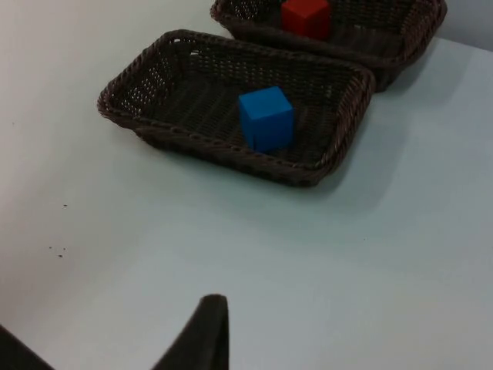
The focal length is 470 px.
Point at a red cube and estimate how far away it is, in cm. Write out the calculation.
Pixel: (305, 17)
Endpoints: (282, 20), (330, 20)
Size in the image = 330 - 282 = 48 px
Real size ~ 6.7 cm
Distance from the camera = focal length * real size / size in the image = 470 * 6.7 / 48 = 65.6 cm
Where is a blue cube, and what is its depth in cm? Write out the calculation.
Pixel: (266, 111)
Endpoints: (260, 90), (274, 148)
Size in the image = sqrt((274 - 260)**2 + (148 - 90)**2) = 60 px
Real size ~ 6.7 cm
Distance from the camera = focal length * real size / size in the image = 470 * 6.7 / 60 = 52.5 cm
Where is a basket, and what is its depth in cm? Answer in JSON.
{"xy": [175, 95], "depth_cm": 62.5}
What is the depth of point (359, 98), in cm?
51.9
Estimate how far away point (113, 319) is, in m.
0.43
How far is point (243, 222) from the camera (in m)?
0.50
